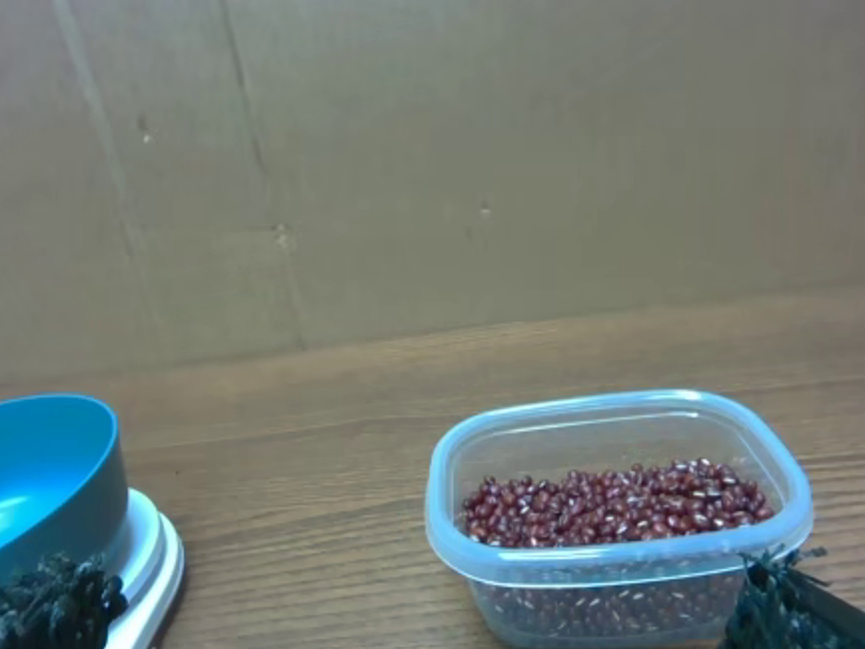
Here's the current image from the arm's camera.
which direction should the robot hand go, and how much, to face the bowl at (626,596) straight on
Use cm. right 8.0 centimetres and down 12.4 centimetres
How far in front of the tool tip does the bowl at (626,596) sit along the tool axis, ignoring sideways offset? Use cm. 12.5 centimetres
